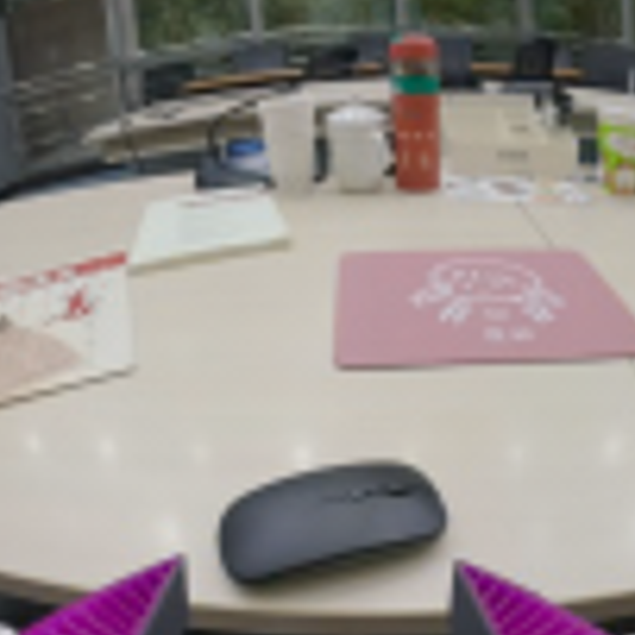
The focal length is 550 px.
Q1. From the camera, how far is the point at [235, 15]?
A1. 482.2 cm.

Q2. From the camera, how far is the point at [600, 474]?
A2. 27.4 cm.

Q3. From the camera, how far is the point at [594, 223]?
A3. 62.7 cm.

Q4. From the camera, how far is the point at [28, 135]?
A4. 509.7 cm.

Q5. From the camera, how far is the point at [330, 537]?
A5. 23.6 cm.

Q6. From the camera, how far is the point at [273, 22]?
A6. 486.0 cm.

